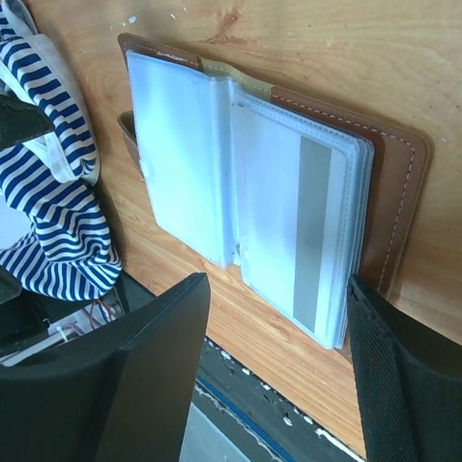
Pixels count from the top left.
**Looking at this frame, how far are the fingertips from the brown stitched cover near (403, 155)?**
2.5 inches

**If the gripper moves 0.7 inches in the direction it points, is it still short of the card holder near (258, 174), or not?**
Yes

**If the jaws kept going straight ahead, would they pass within 0.4 inches of the card holder near (258, 174)?**
No

